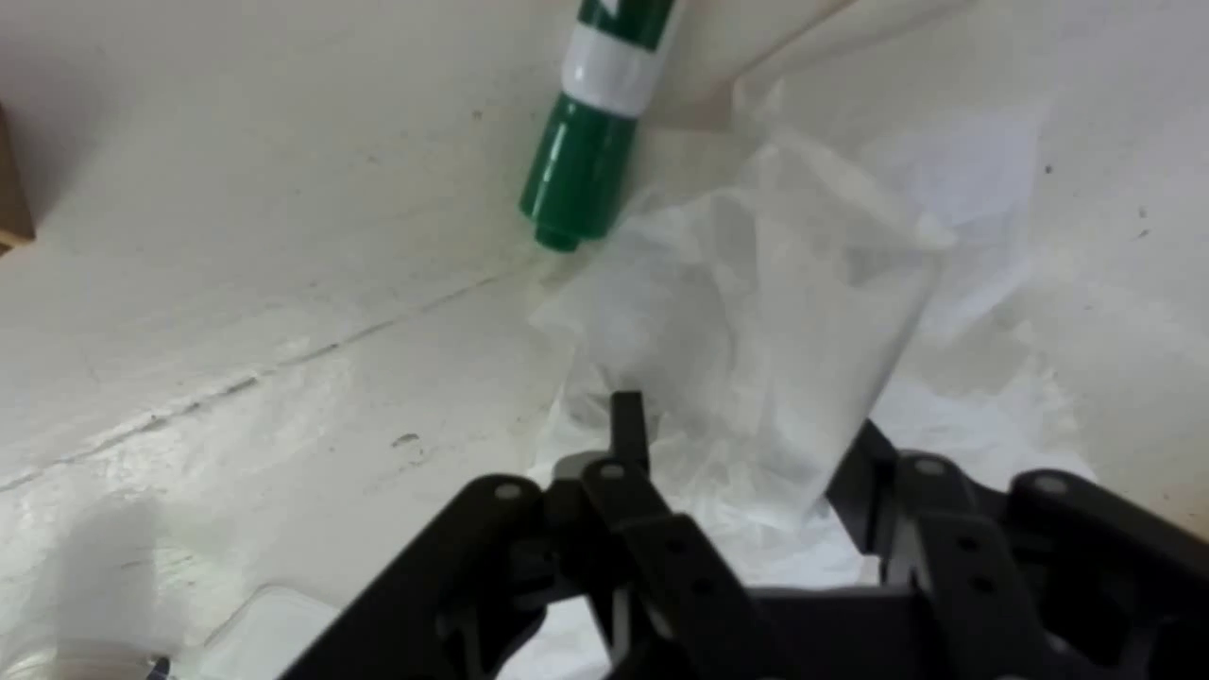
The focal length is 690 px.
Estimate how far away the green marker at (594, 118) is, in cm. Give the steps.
True size ~ 1.6 cm
Endpoints: (554, 106), (637, 131)
Size in pixels = sqrt((637 - 554)**2 + (131 - 106)**2) = 87 px
Depth = focal length * true size / size in pixels = 690 * 1.6 / 87 = 12.7 cm
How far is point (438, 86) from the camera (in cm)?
12.9
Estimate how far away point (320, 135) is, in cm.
12.9
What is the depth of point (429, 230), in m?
0.142
